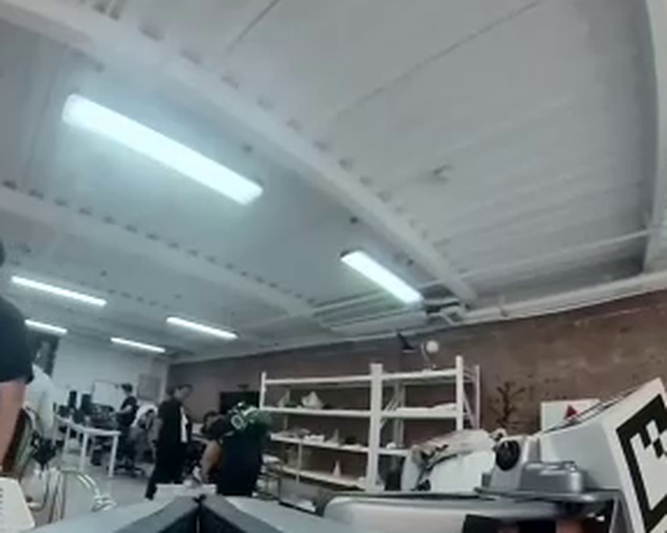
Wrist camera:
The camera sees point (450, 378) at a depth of 413 centimetres.
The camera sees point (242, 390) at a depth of 550 centimetres.
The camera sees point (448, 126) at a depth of 227 centimetres.
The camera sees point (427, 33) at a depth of 170 centimetres.
